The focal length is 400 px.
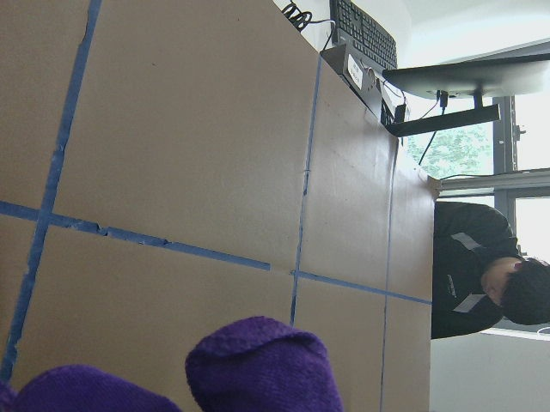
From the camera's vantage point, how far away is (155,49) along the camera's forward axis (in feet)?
1.41

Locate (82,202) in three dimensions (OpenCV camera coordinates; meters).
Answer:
(-0.173, -0.005, 0.359)

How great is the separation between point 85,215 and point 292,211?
34.1 cm

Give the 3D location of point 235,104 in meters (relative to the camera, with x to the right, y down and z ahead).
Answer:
(-0.053, -0.139, 0.534)

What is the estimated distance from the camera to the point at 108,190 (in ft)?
1.25

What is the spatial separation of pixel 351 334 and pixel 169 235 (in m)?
0.49

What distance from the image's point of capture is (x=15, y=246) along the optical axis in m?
0.31

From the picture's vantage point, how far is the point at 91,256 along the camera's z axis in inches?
14.33

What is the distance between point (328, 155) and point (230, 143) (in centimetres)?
27.2

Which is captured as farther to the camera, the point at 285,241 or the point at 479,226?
the point at 479,226

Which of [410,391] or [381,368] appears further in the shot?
[410,391]

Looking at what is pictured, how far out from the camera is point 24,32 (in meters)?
0.33

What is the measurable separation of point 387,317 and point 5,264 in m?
0.83

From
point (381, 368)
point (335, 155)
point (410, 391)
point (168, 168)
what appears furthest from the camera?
point (410, 391)

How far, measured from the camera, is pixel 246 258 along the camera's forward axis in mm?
541

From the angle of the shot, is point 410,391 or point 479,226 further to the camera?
point 479,226

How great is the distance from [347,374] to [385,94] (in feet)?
2.60

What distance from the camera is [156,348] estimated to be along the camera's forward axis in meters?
0.42

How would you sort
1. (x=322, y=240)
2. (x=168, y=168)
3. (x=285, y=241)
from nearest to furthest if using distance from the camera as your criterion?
(x=168, y=168) < (x=285, y=241) < (x=322, y=240)

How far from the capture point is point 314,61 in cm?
71.3

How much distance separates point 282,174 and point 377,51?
78.0 centimetres

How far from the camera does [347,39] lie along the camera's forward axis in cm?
103.9

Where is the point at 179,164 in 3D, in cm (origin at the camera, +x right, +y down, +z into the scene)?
(-10.9, -5.0, 45.2)
